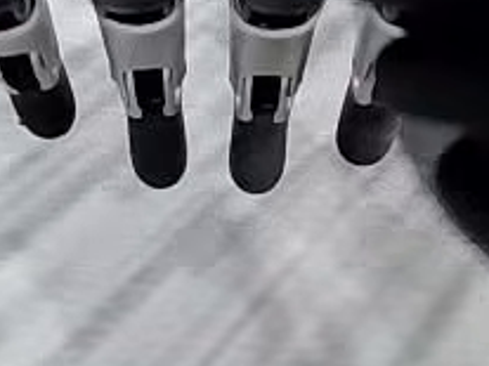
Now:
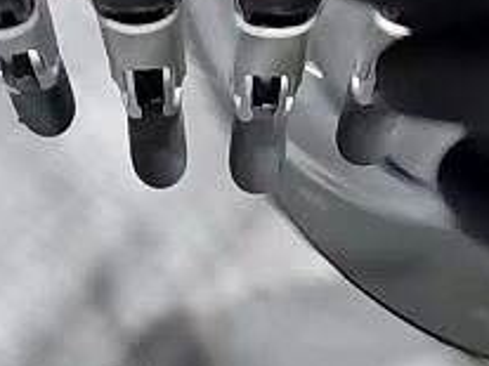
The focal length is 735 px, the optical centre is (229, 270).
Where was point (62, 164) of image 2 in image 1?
[265, 283]
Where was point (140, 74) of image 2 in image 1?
on the gripper
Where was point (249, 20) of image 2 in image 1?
on the gripper
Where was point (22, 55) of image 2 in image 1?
on the gripper
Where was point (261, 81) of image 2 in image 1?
on the gripper
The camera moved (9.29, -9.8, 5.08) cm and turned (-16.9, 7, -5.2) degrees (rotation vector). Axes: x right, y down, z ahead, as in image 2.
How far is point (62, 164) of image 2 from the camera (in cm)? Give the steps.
Same point in image 1: (265, 283)
Lens distortion: small
Corrected for the turn = (265, 283) rotated by (16.9, -7, 5.2) degrees = (183, 60)
Disparity in x = 183 - 62 = 121 px
Pixels from centre = 183 - 229 = -46 px
Depth = (focal length × move right - pixels from centre × move ahead) / disparity = (735 × 9.29 - (-46) × 5.08) / 121 = (6828.15 - (-233.68)) / 121 = 7061.83 / 121 = 58.4 cm
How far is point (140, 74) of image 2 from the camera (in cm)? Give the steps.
Same point in image 1: it moves with the camera, so can't triangulate
Depth by eye ≈ 15.2 cm
